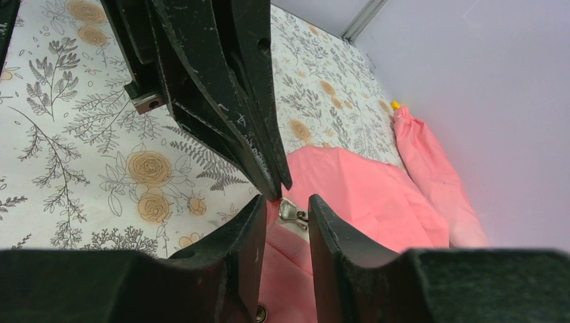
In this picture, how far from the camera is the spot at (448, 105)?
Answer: The spot at (448, 105) sits about 66.0 cm away.
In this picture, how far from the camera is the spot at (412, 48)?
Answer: The spot at (412, 48) sits about 74.5 cm away.
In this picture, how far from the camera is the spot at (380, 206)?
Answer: The spot at (380, 206) sits about 35.3 cm away.
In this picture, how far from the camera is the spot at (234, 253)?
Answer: The spot at (234, 253) sits about 7.6 cm away.
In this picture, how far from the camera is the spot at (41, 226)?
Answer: The spot at (41, 226) sits about 20.2 cm away.
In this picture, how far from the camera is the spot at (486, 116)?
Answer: The spot at (486, 116) sits about 59.9 cm away.
